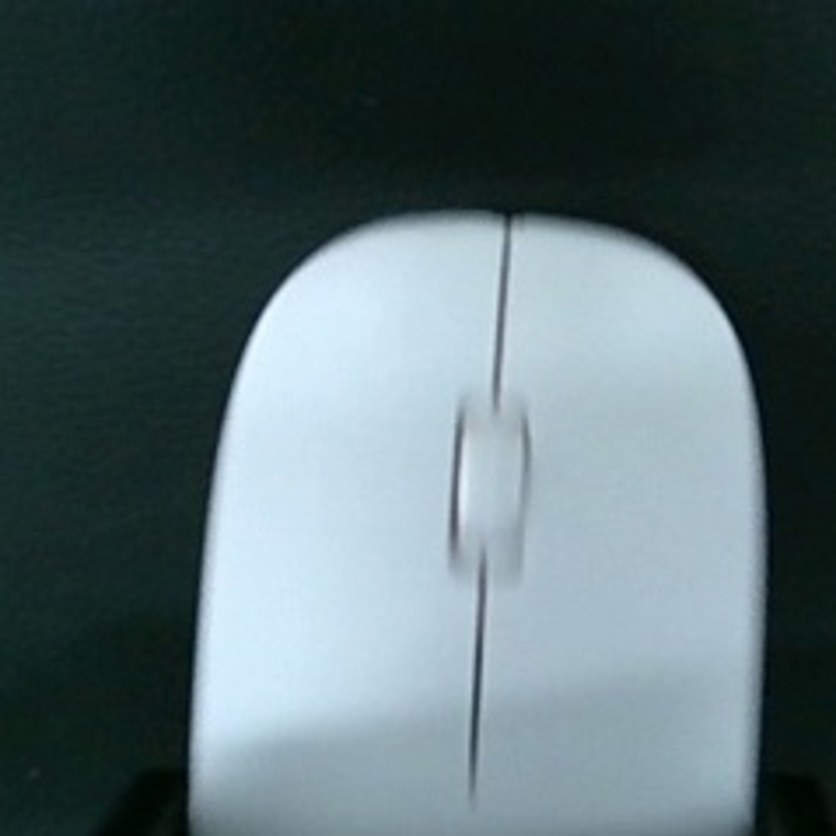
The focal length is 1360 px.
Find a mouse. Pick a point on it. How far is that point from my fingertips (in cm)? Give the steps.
Where the fingertips would meet: at (478, 835), depth ~ 16.4 cm
Mouse: at (477, 708), depth ~ 12.7 cm
Ahead = object depth - fingertip depth = 12.7 - 16.4 = -3.7 cm
Right of the fingertips ~ 0.2 cm
Down from the fingertips ~ -2.6 cm
Distance = sqrt(ahead**2 + right**2 + down**2) = sqrt((-3.7)**2 + 0.2**2 + (-2.6)**2) = 4.5 cm
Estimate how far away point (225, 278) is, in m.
0.160
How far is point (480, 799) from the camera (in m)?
0.127
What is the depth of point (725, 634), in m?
0.130
